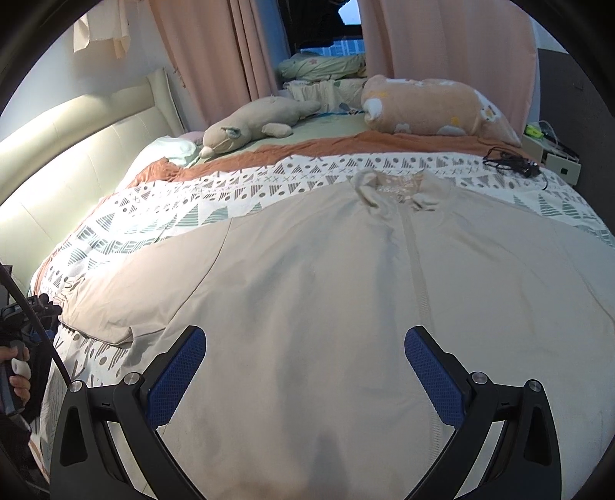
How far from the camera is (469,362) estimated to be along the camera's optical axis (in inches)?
7.42

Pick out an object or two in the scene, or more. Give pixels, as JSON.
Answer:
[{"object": "large beige zip-front jacket", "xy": [346, 292]}]

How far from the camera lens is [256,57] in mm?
984

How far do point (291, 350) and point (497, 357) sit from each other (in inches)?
8.99

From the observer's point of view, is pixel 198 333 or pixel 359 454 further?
pixel 359 454

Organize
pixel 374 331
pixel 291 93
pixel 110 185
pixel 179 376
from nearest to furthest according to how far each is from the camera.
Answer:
pixel 179 376, pixel 374 331, pixel 110 185, pixel 291 93

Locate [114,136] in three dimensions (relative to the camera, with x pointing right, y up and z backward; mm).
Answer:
(-1022, 668, -866)

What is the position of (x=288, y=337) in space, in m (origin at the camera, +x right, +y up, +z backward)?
(-0.018, -0.085, -0.263)

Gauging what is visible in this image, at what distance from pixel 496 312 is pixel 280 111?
1.16 meters

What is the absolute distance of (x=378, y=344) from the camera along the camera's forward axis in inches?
9.21

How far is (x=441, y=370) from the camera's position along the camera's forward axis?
0.237 ft

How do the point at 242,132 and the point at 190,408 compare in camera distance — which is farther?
the point at 242,132

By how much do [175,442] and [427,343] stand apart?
0.835 ft

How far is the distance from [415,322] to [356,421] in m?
0.12

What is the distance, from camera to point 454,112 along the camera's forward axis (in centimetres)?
62.6

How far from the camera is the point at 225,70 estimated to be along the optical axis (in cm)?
106.1

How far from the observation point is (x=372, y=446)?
0.515 ft

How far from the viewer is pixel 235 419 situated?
0.633 ft
